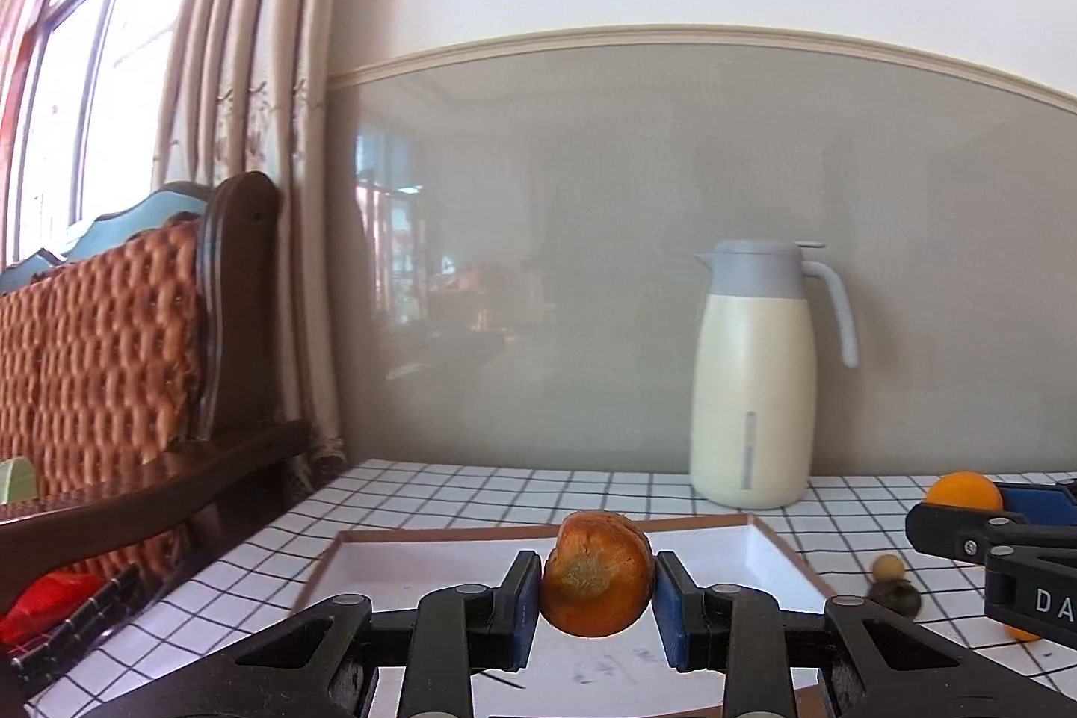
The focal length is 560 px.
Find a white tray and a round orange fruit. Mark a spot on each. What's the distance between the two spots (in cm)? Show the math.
White tray: at (616, 678), depth ≈ 31.6 cm
Round orange fruit: at (599, 569), depth ≈ 13.2 cm
Offset across the image ≈ 11.7 cm
Depth offset = 31.6 − 13.2 = 18.4 cm
Total distance = √(offset across the image² + depth offset²) = √(11.7² + 18.4²) = 21.8 cm
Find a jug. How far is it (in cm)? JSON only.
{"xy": [757, 370], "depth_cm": 53.5}
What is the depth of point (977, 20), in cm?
51.8
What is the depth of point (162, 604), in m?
0.341
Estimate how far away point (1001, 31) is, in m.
0.514
